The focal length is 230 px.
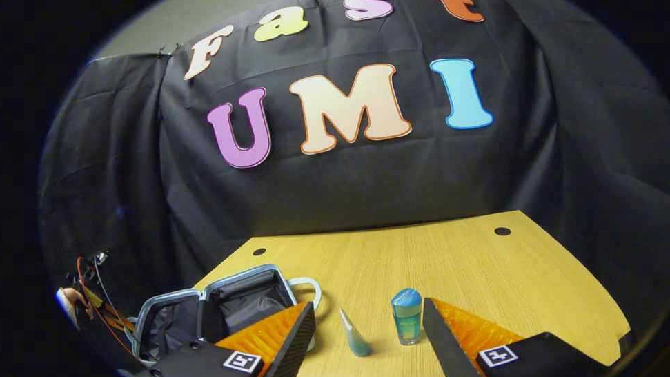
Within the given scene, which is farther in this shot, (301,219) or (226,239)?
(226,239)

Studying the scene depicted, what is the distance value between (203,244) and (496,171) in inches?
54.62

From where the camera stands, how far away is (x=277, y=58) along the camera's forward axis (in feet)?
2.432

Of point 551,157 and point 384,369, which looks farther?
point 551,157

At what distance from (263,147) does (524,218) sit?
97.9 cm

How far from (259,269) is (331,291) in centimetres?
19.8

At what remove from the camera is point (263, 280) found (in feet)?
1.677

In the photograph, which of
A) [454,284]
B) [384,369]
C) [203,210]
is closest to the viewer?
[384,369]

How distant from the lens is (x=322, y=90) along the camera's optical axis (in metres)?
0.718

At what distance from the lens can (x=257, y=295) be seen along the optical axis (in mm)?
481

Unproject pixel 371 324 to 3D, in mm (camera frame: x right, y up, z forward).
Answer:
(60, -289, 342)

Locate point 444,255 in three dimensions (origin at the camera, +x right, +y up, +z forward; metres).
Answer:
(0.288, -0.199, 0.511)

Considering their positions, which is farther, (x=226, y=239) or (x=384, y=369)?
(x=226, y=239)

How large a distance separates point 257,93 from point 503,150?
926mm

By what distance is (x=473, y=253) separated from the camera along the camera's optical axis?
1.562ft

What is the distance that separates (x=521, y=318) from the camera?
21.8cm

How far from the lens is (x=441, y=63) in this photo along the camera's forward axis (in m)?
0.622

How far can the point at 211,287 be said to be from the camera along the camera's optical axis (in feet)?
1.502

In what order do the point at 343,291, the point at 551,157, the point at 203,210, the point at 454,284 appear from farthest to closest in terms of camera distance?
1. the point at 203,210
2. the point at 551,157
3. the point at 343,291
4. the point at 454,284

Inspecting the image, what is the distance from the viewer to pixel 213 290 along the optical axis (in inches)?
17.96

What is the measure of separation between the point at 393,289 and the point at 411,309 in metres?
0.213

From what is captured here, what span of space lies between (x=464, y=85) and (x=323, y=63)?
517 millimetres

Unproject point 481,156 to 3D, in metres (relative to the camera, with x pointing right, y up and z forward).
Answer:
(0.491, 0.139, 0.636)
